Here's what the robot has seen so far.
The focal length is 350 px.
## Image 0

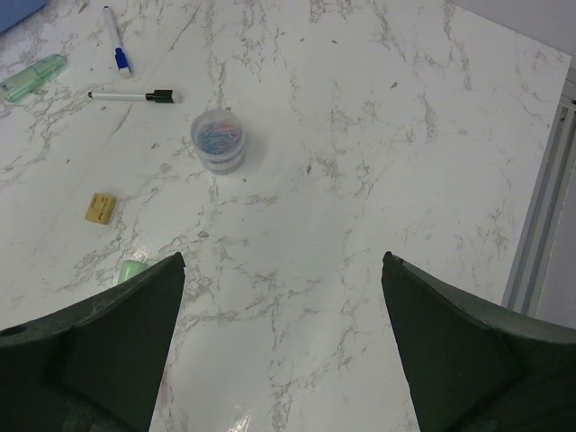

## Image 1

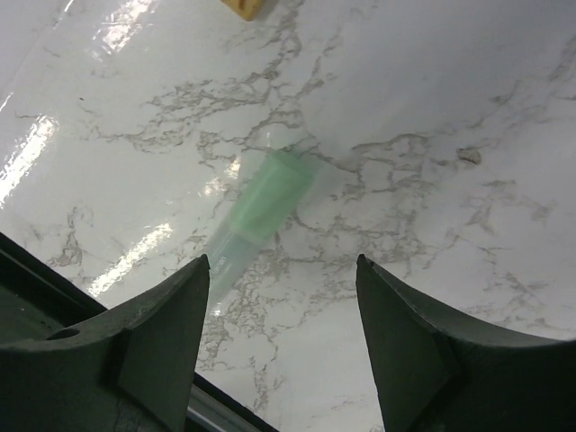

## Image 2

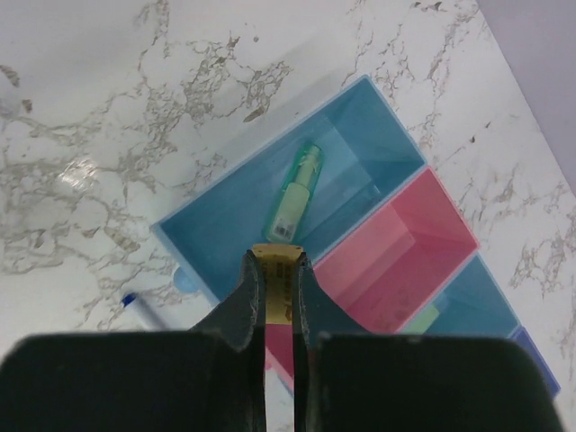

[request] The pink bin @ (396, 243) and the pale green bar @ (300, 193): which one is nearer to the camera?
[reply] the pale green bar
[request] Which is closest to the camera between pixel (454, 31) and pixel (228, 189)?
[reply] pixel (228, 189)
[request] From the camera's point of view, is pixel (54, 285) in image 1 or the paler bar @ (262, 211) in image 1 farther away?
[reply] pixel (54, 285) in image 1
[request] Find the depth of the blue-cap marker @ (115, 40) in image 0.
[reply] 18.0 inches
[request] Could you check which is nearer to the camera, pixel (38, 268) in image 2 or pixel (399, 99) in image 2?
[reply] pixel (38, 268) in image 2
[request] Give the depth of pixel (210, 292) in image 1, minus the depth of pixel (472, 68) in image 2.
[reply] -5.4 inches
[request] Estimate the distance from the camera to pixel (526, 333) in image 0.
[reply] 2.7 inches
